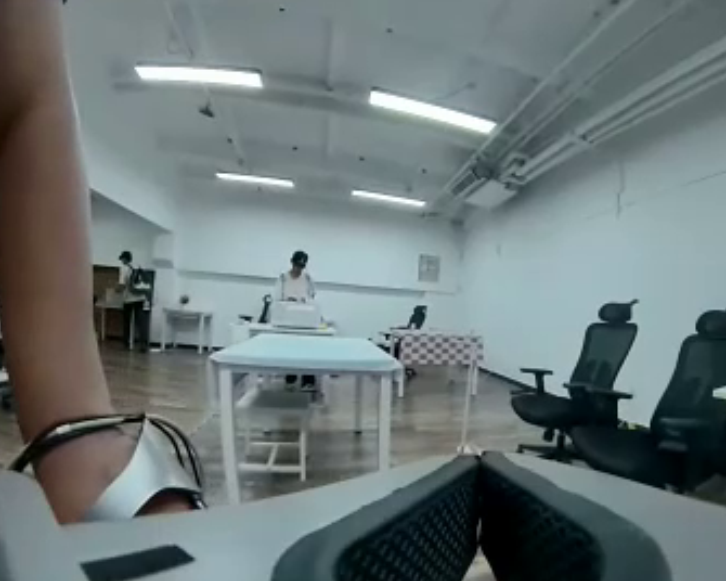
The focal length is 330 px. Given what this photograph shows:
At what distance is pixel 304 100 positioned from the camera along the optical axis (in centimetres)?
380.4

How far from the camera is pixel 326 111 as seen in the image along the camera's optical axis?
3.85 m

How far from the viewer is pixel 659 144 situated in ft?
6.38

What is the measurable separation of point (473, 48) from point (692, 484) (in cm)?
376.3

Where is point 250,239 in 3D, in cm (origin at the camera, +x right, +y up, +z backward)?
(-207.2, 91.0, -621.0)

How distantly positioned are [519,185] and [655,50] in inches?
94.32

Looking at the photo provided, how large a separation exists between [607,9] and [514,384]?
15.196 ft

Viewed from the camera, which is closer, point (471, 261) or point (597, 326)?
point (597, 326)

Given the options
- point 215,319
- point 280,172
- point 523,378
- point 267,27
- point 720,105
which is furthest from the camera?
point 215,319

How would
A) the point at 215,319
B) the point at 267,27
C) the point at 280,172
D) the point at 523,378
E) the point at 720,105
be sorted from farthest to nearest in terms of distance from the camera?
the point at 215,319 → the point at 280,172 → the point at 523,378 → the point at 267,27 → the point at 720,105

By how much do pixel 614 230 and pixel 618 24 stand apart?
1953 millimetres

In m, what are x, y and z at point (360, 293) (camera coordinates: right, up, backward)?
(-0.046, -0.060, -6.253)

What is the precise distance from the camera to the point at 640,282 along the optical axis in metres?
2.15

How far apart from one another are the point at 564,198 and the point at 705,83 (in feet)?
7.15

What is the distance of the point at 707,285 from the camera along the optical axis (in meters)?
1.48

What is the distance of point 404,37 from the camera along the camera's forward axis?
282.9 centimetres

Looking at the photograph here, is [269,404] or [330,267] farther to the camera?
[330,267]

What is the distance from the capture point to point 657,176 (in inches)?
77.92

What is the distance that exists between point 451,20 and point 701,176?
103.44 inches

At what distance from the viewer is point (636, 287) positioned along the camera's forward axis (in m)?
2.20

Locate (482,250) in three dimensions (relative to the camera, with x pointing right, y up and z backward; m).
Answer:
(2.068, 0.730, -5.502)

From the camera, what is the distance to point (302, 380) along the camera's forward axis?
13.491 ft

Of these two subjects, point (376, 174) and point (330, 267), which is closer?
point (376, 174)
